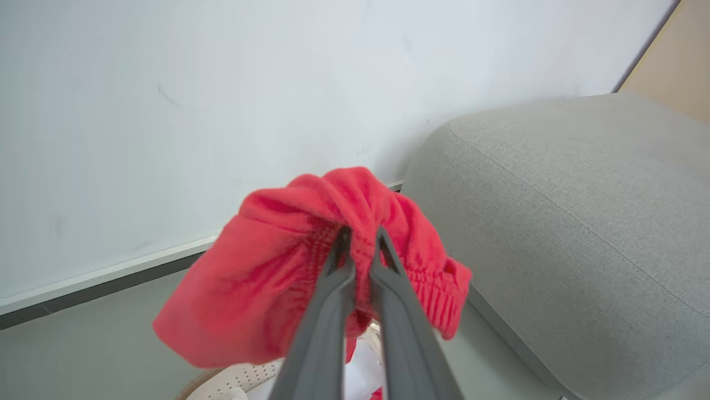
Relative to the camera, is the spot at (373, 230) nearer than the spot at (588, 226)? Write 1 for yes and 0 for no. 1
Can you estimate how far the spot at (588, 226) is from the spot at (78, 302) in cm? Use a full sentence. The actual distance between the spot at (78, 302) and the spot at (588, 226) is close to 89.3 centimeters.
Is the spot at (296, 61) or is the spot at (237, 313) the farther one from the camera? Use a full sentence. Of the spot at (296, 61) and the spot at (237, 313), the camera is farther from the spot at (296, 61).
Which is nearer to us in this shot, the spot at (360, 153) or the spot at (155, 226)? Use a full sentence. Comparing how far the spot at (360, 153) and the spot at (155, 226) are from the camera, the nearer is the spot at (155, 226).
